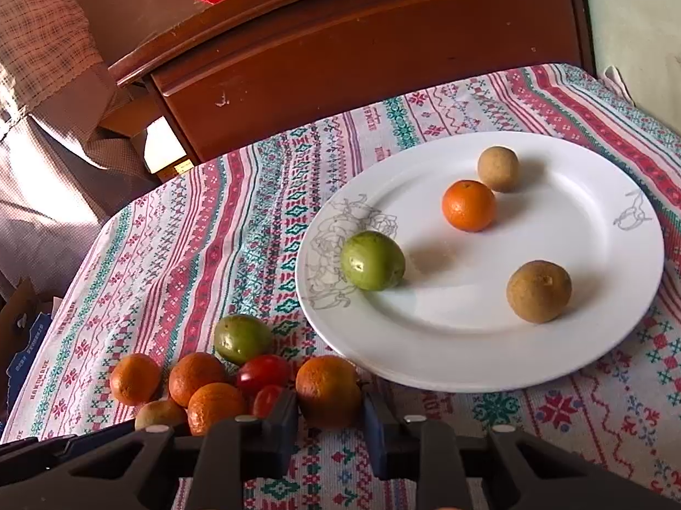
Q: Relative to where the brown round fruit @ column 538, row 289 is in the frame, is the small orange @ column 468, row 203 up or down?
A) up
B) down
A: A
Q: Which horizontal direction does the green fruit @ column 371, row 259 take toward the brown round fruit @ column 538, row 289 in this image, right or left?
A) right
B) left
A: A
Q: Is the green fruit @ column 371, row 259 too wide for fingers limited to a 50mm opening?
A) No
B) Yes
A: A
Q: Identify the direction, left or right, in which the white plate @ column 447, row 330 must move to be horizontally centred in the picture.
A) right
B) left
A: B
